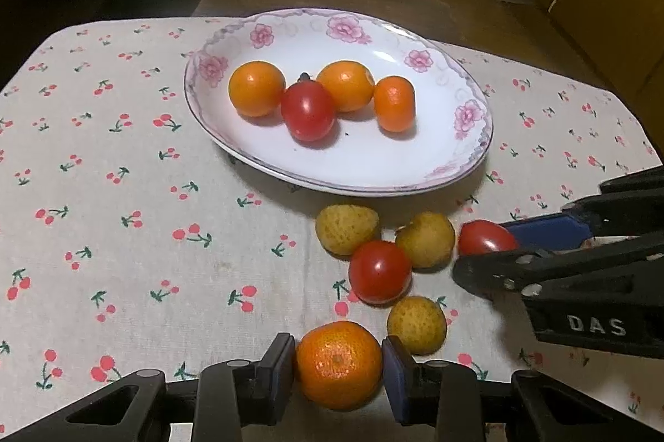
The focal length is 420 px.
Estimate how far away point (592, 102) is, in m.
0.335
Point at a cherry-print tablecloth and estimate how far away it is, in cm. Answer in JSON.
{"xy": [82, 221], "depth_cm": 18.1}
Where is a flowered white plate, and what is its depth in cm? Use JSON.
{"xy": [470, 120], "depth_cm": 24.2}
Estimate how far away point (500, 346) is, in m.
0.191
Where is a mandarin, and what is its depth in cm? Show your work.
Position in the image: (336, 367)
Opposite edges: (339, 321), (339, 411)
Size in pixels = 411 - 321 = 90 px
Physical size: about 3.2 cm
Distance = focal length * physical size / size in pixels = 420 * 3.2 / 90 = 14.9 cm
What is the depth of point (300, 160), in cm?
22.2
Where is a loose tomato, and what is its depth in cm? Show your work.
Position in the image: (379, 270)
Opposite edges: (380, 240), (380, 306)
Size in pixels = 306 - 240 = 66 px
Physical size: about 2.9 cm
Distance = focal length * physical size / size in pixels = 420 * 2.9 / 66 = 18.5 cm
